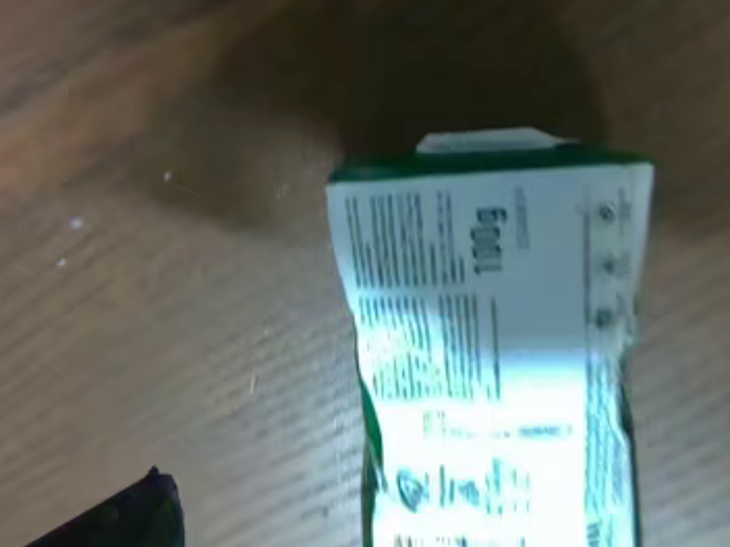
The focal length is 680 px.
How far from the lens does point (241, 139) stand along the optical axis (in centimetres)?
14.2

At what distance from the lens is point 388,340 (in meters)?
0.116

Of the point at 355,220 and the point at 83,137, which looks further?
the point at 83,137

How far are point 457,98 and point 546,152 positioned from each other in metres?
0.027

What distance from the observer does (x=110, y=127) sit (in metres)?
0.146

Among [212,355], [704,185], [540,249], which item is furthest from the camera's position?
[212,355]

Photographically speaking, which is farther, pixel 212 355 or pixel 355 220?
pixel 212 355

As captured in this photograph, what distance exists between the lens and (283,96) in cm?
13.9

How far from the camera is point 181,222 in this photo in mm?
149

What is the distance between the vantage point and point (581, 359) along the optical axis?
11.0cm

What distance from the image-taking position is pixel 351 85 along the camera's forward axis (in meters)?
0.136

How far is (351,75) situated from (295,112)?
0.014m

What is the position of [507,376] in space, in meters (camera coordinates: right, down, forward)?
(0.024, 0.018, 0.112)

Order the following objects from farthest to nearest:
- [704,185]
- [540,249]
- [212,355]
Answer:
[212,355] → [704,185] → [540,249]

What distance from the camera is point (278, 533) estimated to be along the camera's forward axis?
0.537 feet

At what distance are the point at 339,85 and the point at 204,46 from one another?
0.090 ft

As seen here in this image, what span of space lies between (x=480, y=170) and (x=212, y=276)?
6.8cm

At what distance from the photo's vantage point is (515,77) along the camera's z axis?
131 mm

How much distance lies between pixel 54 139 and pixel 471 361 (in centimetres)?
9.8

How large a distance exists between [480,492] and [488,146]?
0.205ft

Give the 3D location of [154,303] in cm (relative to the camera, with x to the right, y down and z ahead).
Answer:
(-4.5, 0.7, 15.4)

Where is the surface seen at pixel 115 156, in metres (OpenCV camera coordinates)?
(-0.051, -0.024, 0.147)

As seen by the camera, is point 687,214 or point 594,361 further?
point 687,214
